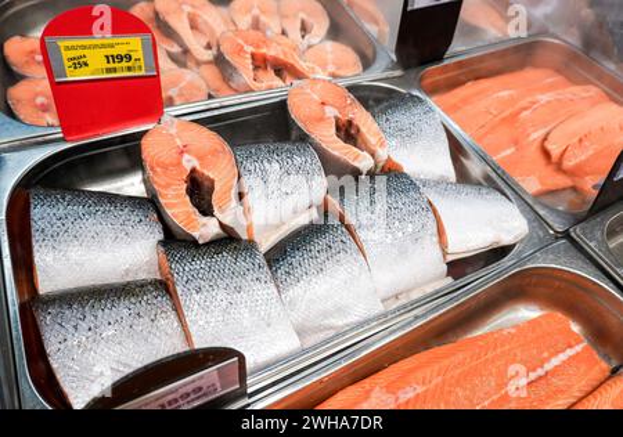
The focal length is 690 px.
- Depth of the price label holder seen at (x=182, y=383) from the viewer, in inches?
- about 17 inches
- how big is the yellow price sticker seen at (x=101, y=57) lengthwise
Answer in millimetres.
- about 87 millimetres
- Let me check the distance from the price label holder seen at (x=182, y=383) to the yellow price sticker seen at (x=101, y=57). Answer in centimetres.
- about 31 centimetres
